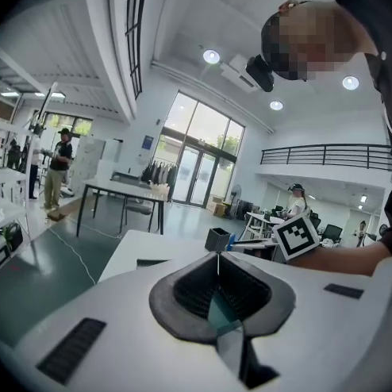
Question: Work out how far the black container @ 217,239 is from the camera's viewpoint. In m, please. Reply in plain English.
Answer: Depth: 0.59 m.

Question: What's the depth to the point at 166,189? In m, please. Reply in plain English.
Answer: Its depth is about 4.50 m.

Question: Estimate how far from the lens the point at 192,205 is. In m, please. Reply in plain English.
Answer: Close to 5.09 m.

